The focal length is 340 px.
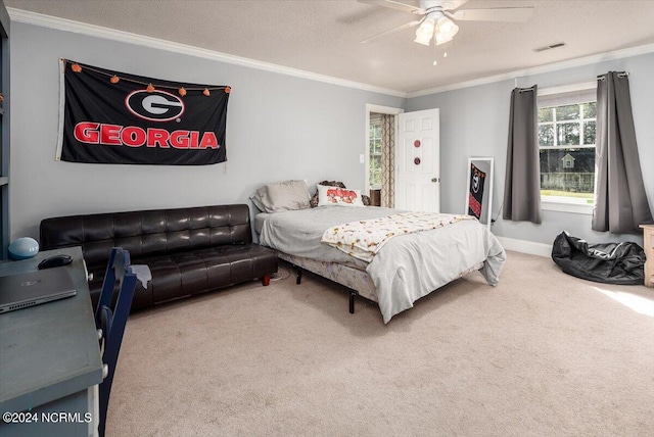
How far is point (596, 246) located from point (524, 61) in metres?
2.35

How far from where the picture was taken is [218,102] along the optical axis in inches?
151

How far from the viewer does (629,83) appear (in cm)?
374

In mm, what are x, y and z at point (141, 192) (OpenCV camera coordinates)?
(-1903, -267, 3484)

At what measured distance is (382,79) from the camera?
4980 mm

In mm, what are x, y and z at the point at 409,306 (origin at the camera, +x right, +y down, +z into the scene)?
(611, 656, 2521)

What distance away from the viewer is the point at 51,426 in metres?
0.66

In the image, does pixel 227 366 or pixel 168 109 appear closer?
pixel 227 366

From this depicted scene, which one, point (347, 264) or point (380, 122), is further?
point (380, 122)

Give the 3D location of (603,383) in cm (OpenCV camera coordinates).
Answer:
(153, 91, 188)

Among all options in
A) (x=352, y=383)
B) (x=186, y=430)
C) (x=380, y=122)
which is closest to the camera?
(x=186, y=430)

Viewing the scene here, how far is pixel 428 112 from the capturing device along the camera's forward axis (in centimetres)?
536

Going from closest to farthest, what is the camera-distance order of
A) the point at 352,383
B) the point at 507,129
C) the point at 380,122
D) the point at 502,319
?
the point at 352,383 → the point at 502,319 → the point at 507,129 → the point at 380,122

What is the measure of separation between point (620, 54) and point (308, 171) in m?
3.85

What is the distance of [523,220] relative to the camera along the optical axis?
4652 mm

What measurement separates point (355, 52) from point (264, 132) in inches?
56.6

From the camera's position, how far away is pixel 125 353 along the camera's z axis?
2215 millimetres

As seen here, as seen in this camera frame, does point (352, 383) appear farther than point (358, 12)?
No

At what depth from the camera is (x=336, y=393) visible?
72.2 inches

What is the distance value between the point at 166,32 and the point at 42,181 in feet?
5.77

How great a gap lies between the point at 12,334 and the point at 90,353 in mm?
287

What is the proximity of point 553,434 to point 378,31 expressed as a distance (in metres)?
3.29

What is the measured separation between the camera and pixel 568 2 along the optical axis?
8.71ft
